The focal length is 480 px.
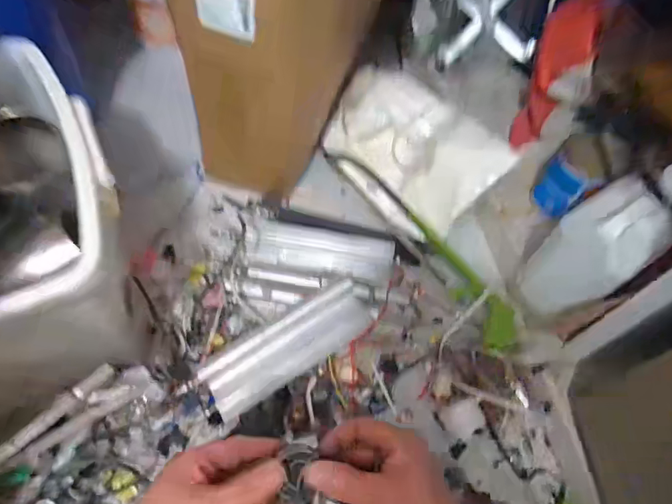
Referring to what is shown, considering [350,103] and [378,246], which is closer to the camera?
[378,246]

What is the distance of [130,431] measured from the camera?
68.0 centimetres

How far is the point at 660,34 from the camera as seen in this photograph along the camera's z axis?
0.687m

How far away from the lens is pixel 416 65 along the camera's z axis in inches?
43.66

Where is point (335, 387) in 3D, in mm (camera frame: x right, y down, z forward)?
(-1, 203, 719)

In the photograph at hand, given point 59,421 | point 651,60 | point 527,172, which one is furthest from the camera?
point 527,172

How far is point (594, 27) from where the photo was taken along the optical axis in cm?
76.6

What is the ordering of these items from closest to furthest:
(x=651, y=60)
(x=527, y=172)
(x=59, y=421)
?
(x=59, y=421) → (x=651, y=60) → (x=527, y=172)

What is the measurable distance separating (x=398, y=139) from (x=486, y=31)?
27.6cm

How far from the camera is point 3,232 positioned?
1.872 ft

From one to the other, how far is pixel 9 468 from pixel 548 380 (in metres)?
0.721

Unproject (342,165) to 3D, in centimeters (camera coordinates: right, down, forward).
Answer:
(1.2, -16.3, 90.0)

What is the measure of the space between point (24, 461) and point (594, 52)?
3.302 feet

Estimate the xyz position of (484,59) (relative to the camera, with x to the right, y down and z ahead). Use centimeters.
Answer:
(29.8, -38.8, 97.2)

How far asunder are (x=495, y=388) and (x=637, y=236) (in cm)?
28.2

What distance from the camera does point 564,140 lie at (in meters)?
0.823

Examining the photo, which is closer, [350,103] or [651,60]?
[651,60]

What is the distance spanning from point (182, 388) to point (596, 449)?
554 mm

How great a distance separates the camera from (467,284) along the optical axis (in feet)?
2.564

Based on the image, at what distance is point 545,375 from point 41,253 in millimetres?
709

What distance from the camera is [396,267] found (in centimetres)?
82.0

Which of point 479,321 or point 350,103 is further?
point 350,103

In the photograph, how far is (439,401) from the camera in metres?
0.726
